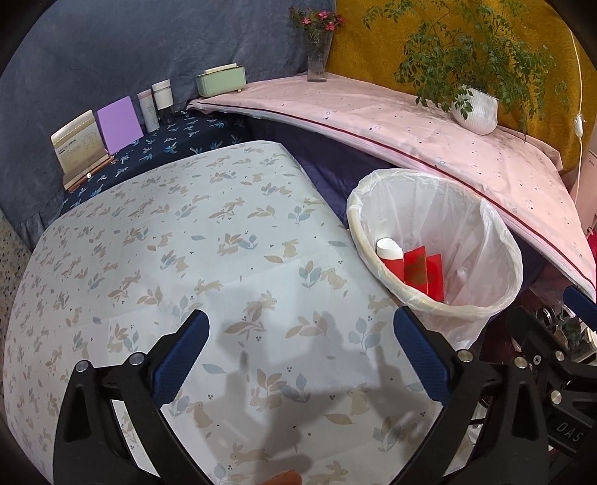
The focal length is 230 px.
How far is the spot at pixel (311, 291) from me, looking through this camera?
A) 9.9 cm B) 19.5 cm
B
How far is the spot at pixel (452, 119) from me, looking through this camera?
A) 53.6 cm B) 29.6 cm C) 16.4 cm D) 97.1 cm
A
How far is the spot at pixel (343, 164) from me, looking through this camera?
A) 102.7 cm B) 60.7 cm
B
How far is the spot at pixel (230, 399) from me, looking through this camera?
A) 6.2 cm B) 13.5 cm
B
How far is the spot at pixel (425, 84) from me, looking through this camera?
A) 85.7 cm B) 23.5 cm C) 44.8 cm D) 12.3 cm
C
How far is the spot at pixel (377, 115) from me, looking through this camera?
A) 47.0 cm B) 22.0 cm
A
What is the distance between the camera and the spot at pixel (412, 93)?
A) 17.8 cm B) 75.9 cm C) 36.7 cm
B
